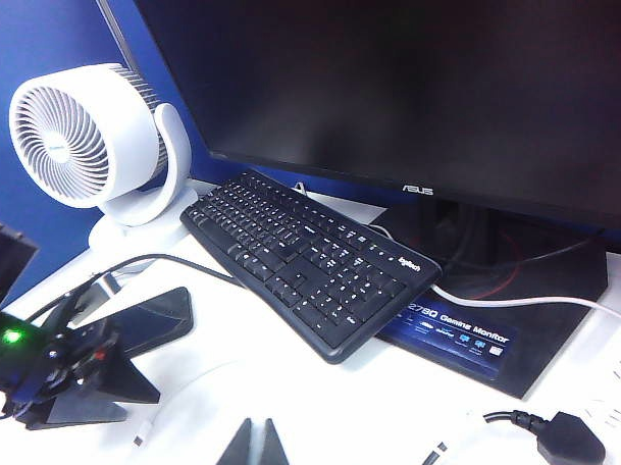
gripper advance to level with the black plug (m) = 0.14
TCP lateral offset to the black plug (m) = 0.19 right
